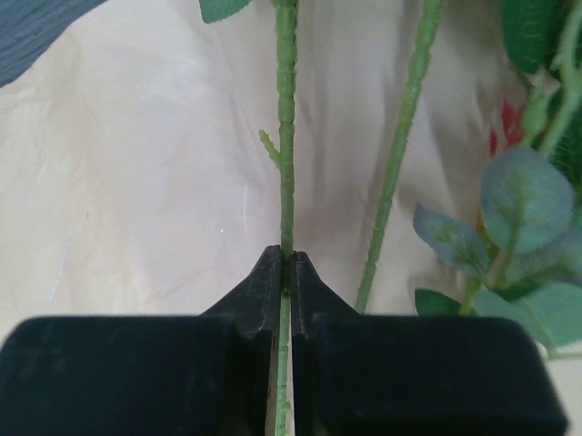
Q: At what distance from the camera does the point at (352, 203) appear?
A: 14.0 centimeters
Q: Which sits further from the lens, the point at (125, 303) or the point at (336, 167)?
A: the point at (125, 303)
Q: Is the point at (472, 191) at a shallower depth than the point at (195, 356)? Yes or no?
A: no
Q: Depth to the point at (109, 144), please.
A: 16.7 centimeters
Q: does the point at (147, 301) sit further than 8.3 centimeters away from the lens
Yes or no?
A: yes
